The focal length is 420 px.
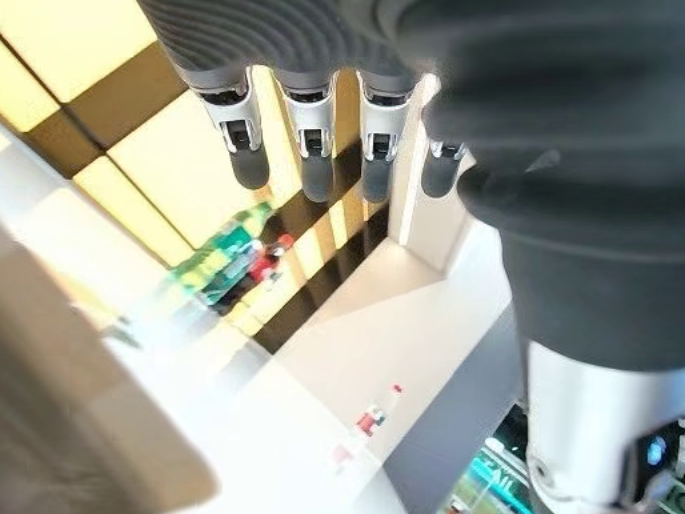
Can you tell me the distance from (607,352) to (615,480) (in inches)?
1.85

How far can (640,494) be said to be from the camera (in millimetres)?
107

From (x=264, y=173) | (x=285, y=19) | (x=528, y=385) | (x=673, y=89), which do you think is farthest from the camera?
(x=264, y=173)

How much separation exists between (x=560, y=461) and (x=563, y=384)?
31 mm

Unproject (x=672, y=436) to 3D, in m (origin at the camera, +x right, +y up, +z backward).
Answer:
(0.075, -0.041, -0.095)

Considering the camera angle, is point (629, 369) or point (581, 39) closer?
point (581, 39)

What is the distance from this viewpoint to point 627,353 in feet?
0.264

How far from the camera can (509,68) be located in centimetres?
5.8

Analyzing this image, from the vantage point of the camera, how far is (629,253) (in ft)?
0.205

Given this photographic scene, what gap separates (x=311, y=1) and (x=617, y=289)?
0.071 metres

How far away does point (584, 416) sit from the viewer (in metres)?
0.095

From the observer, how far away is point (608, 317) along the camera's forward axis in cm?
7.7

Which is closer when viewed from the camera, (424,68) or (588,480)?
(424,68)

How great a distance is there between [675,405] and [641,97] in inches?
2.78

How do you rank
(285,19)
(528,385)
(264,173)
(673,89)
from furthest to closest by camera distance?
1. (264,173)
2. (528,385)
3. (285,19)
4. (673,89)

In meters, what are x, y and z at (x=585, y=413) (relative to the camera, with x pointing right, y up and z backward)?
(0.055, -0.035, -0.094)

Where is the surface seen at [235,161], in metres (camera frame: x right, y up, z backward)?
(-0.041, 0.037, -0.161)

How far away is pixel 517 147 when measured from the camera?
64 mm

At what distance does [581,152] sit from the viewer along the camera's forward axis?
0.061 metres

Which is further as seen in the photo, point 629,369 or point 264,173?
point 264,173

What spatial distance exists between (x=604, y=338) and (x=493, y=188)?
37mm

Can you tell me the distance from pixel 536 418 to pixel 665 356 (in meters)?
0.040

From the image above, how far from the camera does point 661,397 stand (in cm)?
8.6
